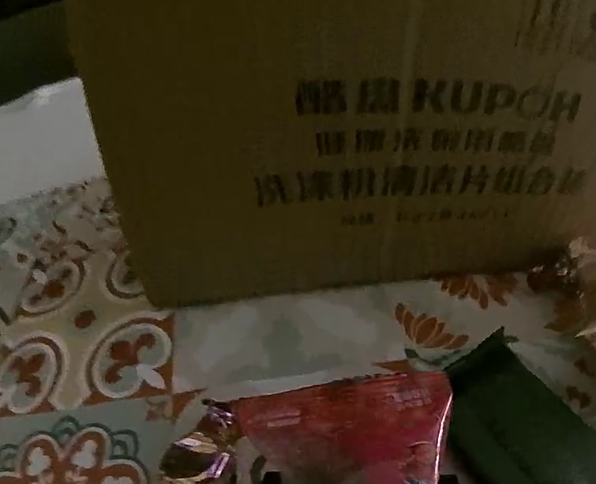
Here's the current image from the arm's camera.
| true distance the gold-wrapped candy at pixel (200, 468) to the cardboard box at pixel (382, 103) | 127 mm |
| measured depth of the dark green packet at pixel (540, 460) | 127 mm |
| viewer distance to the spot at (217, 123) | 152 mm |
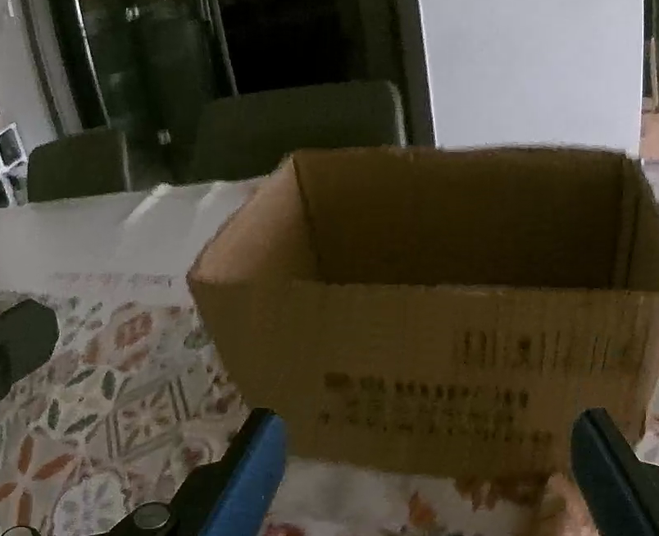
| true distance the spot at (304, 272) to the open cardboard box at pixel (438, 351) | 174 mm |
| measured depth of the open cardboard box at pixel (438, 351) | 213 mm |
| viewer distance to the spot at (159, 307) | 519 mm |
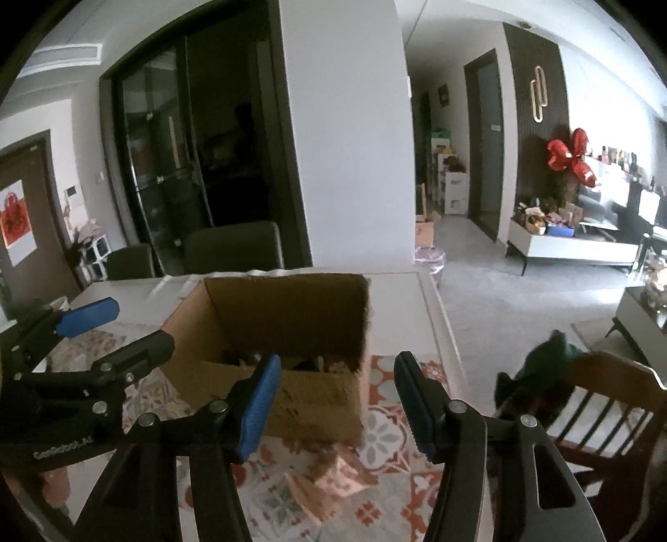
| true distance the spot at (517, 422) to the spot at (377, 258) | 1412 mm |
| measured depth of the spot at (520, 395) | 295 mm |
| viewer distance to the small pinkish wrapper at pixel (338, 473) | 208 mm |
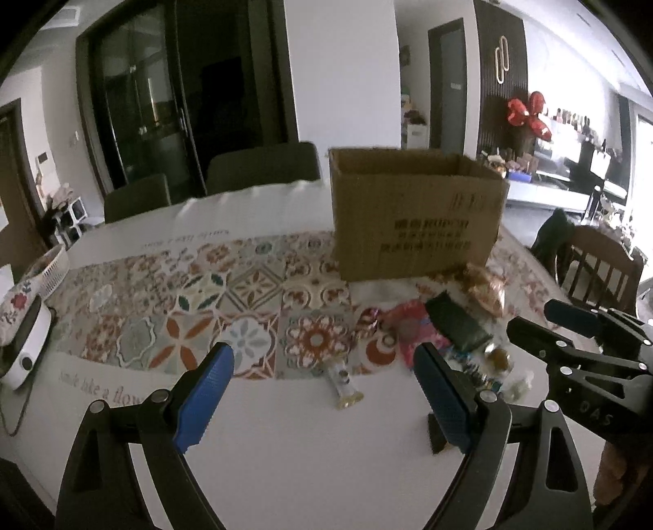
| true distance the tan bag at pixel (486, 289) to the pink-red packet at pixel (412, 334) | 120 mm |
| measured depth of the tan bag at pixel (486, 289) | 266 mm |
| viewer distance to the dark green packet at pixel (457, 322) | 261 mm |
